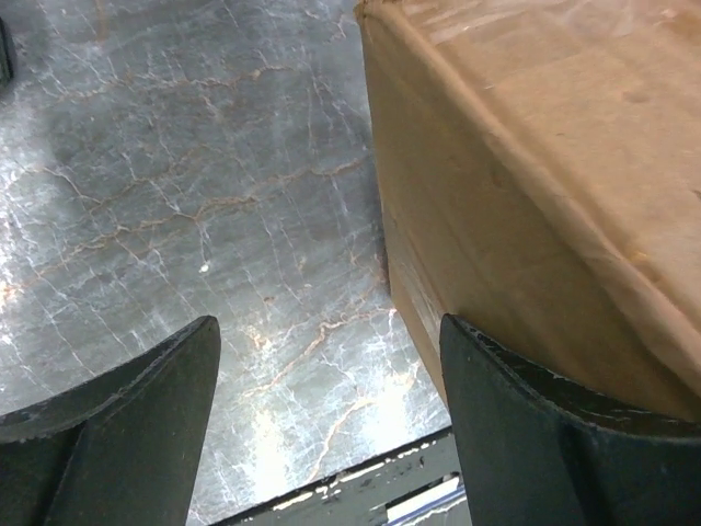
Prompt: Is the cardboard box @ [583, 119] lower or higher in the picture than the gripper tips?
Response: In the picture, the cardboard box @ [583, 119] appears higher than the gripper tips.

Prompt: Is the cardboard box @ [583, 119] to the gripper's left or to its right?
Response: From the hand's current position, the cardboard box @ [583, 119] is to the right.

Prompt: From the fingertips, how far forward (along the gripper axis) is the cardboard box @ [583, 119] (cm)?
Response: The gripper's remaining advance to be level with the cardboard box @ [583, 119] is 0.8cm.

